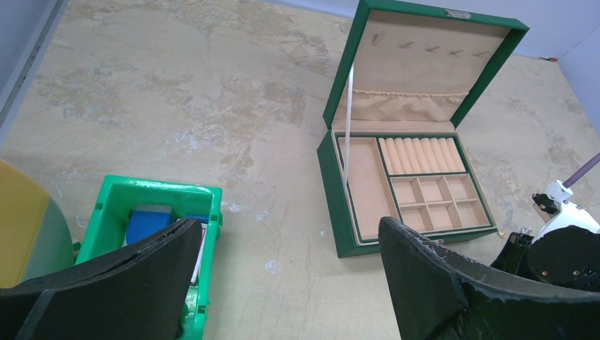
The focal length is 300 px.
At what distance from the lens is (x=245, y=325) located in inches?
13.88

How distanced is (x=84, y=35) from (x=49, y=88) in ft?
0.36

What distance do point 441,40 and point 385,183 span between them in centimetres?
19.6

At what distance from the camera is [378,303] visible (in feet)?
1.32

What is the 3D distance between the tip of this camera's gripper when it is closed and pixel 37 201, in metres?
0.24

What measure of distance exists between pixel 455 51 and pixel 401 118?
0.383ft

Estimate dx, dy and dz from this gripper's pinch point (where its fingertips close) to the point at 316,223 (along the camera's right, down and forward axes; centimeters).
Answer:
(2.5, 4.6, 28.1)

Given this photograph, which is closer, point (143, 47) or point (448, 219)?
point (448, 219)

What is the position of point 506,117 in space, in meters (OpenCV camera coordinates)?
(0.434, -0.119, 0.646)

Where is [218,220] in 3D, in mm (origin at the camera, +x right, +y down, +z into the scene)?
(-90, 50, 321)

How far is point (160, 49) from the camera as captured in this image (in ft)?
1.62

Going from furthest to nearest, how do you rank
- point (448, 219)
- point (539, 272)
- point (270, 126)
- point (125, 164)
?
point (270, 126), point (448, 219), point (125, 164), point (539, 272)

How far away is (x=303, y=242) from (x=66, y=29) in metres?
0.49

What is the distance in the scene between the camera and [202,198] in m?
0.34

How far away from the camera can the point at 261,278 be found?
380 millimetres

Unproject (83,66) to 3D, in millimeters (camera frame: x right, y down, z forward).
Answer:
(-329, -158, 446)

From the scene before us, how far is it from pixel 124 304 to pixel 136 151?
378 mm

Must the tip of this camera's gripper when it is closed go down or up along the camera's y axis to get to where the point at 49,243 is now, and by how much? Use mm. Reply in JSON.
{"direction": "down", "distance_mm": 38}

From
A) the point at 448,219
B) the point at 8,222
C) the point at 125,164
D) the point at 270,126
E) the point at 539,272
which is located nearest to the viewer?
the point at 8,222

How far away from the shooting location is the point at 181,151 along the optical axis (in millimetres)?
427

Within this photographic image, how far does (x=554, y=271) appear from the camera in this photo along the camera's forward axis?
26.9 cm

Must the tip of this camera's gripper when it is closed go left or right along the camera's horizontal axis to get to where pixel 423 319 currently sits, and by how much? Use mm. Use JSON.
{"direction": "right", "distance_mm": 45}

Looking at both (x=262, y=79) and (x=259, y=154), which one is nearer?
(x=259, y=154)

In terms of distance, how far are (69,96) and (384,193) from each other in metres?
0.46

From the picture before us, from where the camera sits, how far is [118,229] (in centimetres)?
33.2

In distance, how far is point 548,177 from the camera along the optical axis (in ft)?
1.95

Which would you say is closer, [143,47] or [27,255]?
[27,255]
